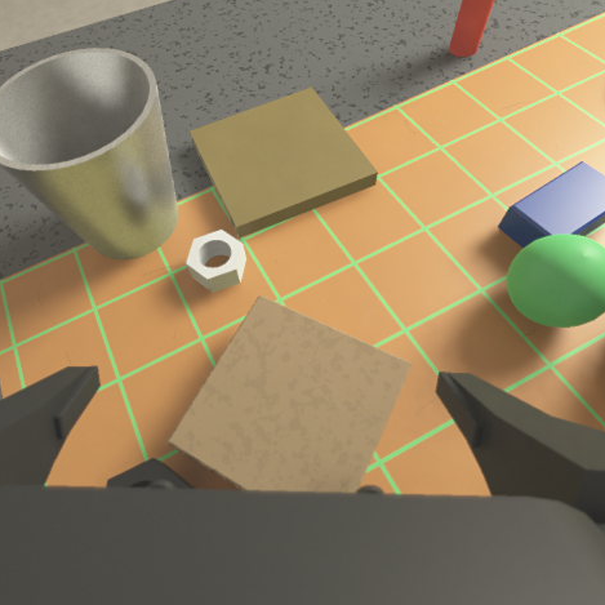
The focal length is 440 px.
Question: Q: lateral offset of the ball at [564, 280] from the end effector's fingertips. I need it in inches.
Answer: 4.4 in to the right.

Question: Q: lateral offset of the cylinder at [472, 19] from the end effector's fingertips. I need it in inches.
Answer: 4.9 in to the right.

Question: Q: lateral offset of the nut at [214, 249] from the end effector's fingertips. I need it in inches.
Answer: 1.1 in to the left.

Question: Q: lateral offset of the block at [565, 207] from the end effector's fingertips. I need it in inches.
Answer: 5.4 in to the right.

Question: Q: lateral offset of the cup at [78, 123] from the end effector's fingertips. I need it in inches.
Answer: 3.8 in to the left.

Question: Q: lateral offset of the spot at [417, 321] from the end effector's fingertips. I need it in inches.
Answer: 2.7 in to the right.

